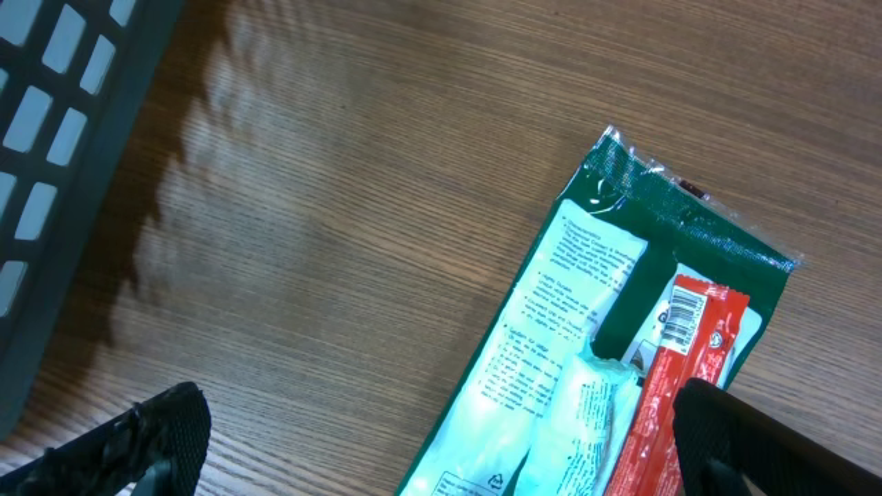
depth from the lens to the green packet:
0.246 m
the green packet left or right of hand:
right
